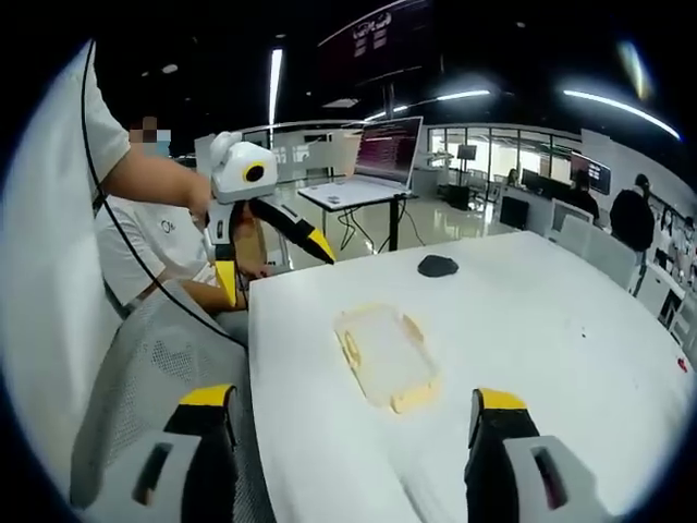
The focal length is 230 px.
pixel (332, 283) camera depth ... 49 cm.
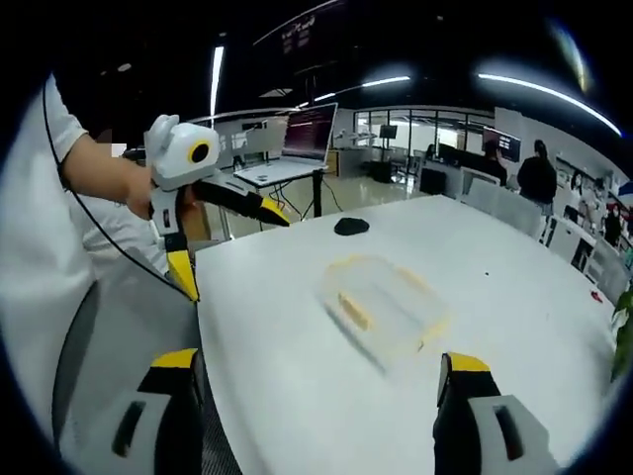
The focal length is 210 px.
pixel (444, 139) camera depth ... 371 cm.
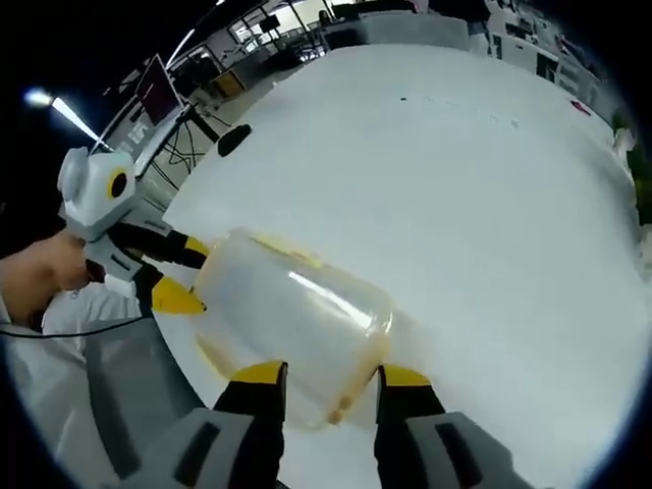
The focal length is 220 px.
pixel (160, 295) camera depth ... 14 cm.
